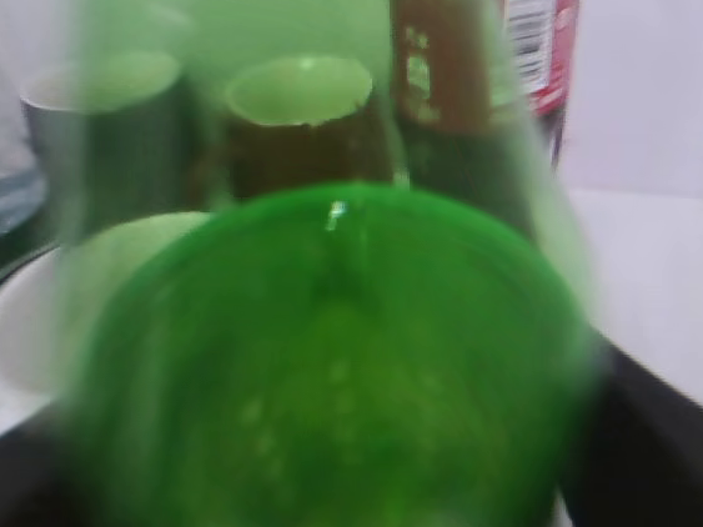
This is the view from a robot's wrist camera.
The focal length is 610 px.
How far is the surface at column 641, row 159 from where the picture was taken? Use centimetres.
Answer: About 35.7 centimetres
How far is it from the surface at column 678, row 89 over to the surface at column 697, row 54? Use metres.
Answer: About 0.021 metres
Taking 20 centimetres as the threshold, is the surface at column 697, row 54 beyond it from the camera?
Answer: Yes
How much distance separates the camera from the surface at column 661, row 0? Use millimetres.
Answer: About 309 millimetres
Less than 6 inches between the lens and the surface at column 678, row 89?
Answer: No
